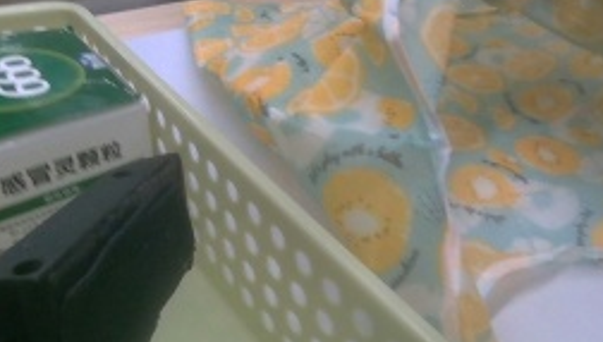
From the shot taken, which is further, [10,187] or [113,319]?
[10,187]

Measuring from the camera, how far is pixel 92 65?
25.6 centimetres

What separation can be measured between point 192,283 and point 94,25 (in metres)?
0.144

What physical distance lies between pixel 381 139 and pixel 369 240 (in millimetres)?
44

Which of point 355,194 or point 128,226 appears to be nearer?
point 128,226

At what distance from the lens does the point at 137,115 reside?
239mm

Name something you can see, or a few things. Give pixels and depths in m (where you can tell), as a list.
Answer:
- green box [17, 130]: 0.215 m
- bag [532, 106]

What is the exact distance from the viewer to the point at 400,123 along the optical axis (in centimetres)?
23.1

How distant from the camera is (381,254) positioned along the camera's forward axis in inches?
8.67

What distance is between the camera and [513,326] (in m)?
0.249

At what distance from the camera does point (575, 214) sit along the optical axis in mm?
311

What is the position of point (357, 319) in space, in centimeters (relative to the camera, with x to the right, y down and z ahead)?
(1.8, 4.7, 16.6)

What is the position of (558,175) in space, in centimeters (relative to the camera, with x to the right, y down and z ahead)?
(17.6, 0.4, 33.7)

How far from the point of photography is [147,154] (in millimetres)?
252

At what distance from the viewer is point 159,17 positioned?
0.536m

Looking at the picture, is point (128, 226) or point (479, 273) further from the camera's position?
point (479, 273)

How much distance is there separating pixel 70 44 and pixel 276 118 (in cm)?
10.8

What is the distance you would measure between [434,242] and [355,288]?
2.27 inches
